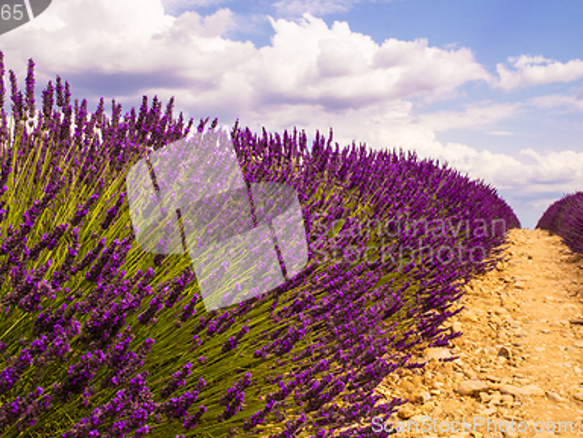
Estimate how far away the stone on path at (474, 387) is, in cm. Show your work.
Edges: (456, 391), (487, 383)
Real span ≈ 20.7 cm
Span in pixels = √((487 − 456)² + (391 − 383)²) = 32 px
Focal length ≈ 440 px
Distance = focal length × real span ÷ span in pixels = 440 × 20.7 ÷ 32 = 284.6 cm
